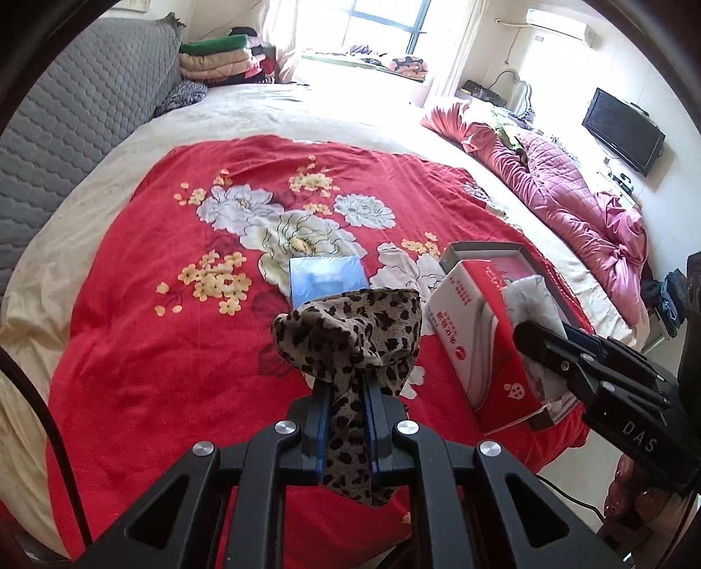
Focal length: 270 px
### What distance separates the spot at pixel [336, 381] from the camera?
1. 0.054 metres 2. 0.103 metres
2

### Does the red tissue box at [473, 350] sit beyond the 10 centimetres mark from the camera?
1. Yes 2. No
1

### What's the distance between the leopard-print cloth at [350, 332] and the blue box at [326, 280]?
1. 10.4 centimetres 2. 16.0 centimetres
2

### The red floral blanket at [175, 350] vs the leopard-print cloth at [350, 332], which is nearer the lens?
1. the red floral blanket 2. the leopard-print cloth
2

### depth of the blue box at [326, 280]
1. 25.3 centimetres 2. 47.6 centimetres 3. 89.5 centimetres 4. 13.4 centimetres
1

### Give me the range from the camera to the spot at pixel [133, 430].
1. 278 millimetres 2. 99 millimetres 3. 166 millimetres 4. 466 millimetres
3

